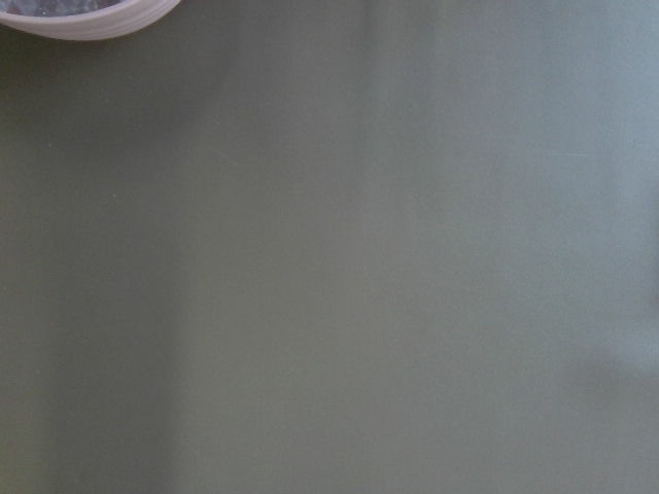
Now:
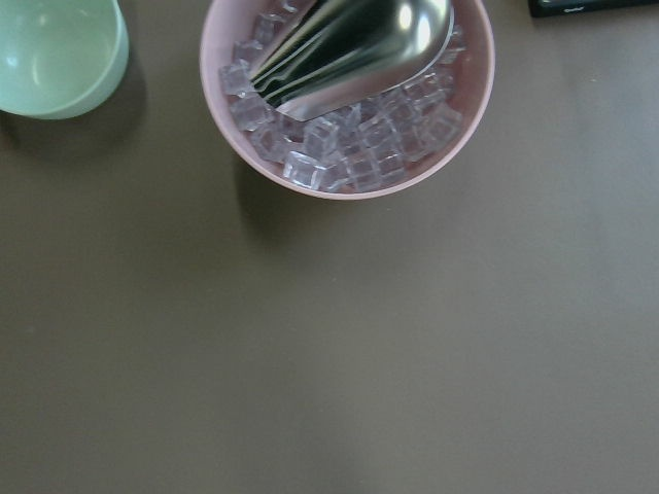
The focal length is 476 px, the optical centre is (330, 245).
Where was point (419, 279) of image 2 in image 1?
[150, 162]
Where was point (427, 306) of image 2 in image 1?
[154, 193]
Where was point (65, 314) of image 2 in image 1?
out of view
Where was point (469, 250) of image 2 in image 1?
[213, 140]
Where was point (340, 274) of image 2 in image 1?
[57, 139]
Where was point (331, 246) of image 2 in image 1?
[52, 105]
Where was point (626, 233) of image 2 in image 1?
[386, 154]
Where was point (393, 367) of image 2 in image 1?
[101, 254]
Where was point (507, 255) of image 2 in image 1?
[254, 154]
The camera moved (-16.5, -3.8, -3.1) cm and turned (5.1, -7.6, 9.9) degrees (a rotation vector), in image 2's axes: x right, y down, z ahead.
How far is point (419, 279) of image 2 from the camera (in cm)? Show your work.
In image 1: (150, 162)
Lens distortion: small
Without the rotation = (150, 162) rotated by (-5.1, 7.6, -9.9) degrees = (213, 233)
Disparity in x = 213 - 419 = -206 px
Pixels from centre = 213 - 330 = -117 px
Depth = (focal length * move right - pixels from centre * move ahead) / disparity = (476 * (-16.5) - (-117) * (-3.1)) / (-206) = (-7854 - 362.7) / (-206) = -8216.7 / (-206) = 39.9 cm
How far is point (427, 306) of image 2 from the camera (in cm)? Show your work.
In image 1: (154, 193)
Lens distortion: small
Without the rotation = (154, 193) rotated by (-5.1, 7.6, -9.9) degrees = (221, 261)
Disparity in x = 221 - 427 = -206 px
Pixels from centre = 221 - 330 = -109 px
Depth = (focal length * move right - pixels from centre * move ahead) / disparity = (476 * (-16.5) - (-109) * (-3.1)) / (-206) = (-7854 - 337.9) / (-206) = -8191.9 / (-206) = 39.8 cm
